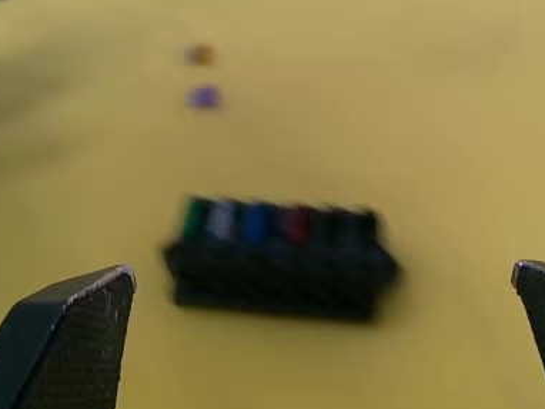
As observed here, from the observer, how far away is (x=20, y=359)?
0.064 m

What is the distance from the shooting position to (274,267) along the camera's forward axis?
0.241 m

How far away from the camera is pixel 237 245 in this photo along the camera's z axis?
24.4cm

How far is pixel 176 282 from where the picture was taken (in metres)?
0.254

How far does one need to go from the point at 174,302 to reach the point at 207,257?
26 millimetres

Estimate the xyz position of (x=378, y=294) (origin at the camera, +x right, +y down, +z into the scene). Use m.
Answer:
(0.046, 0.039, 0.243)

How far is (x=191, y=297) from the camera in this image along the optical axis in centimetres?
24.8

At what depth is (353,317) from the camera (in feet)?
0.775

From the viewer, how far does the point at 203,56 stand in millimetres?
393

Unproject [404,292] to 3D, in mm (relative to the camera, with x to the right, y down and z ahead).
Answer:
(58, 39, 245)

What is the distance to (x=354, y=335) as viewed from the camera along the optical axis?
0.759 feet

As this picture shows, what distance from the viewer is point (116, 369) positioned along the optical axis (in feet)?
0.308

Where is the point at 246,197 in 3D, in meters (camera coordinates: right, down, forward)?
(-0.013, -0.003, 0.292)
